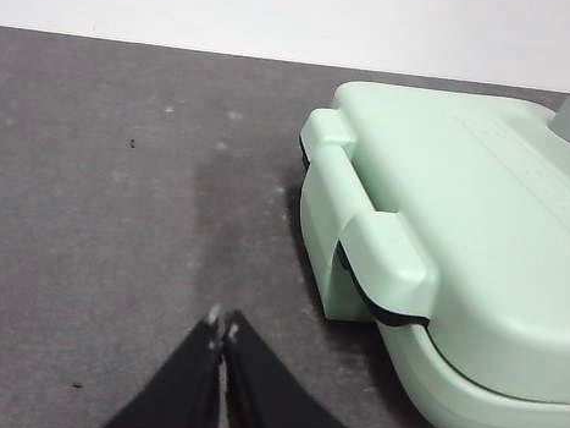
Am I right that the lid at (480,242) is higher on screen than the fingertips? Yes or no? Yes.
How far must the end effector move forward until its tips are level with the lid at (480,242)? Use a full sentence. Along the tool axis, the lid at (480,242) sits beyond the tool tip by 110 mm.
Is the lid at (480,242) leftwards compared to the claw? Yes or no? no
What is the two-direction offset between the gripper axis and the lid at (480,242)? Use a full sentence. The gripper should go 108 mm to the right and 30 mm down.
